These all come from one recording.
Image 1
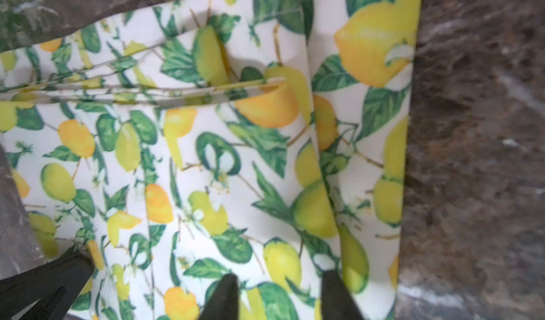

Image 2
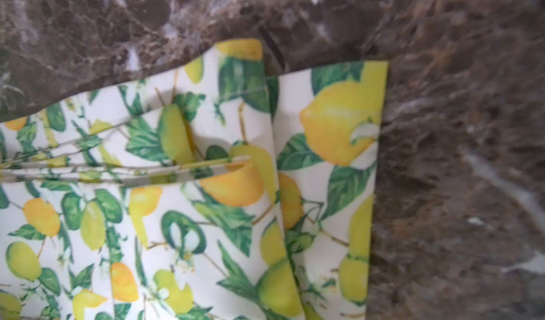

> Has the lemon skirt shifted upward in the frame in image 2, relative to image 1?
no
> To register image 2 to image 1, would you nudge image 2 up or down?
up
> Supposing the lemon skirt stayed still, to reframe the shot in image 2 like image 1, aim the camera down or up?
down
